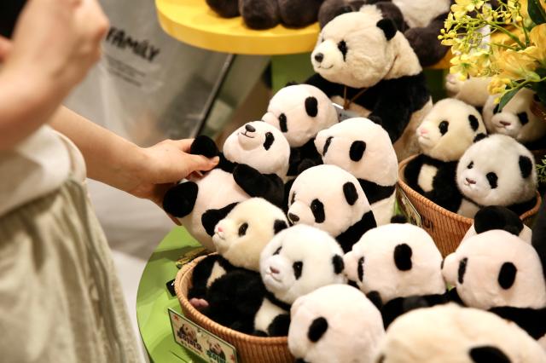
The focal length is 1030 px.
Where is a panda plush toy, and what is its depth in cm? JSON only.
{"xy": [373, 73], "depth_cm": 189.4}
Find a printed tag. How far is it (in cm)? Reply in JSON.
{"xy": [409, 208], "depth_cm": 179.5}
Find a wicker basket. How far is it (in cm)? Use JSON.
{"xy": [444, 218], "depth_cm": 172.1}
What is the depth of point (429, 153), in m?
1.862
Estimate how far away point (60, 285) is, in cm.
127.0
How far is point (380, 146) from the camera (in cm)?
174.4
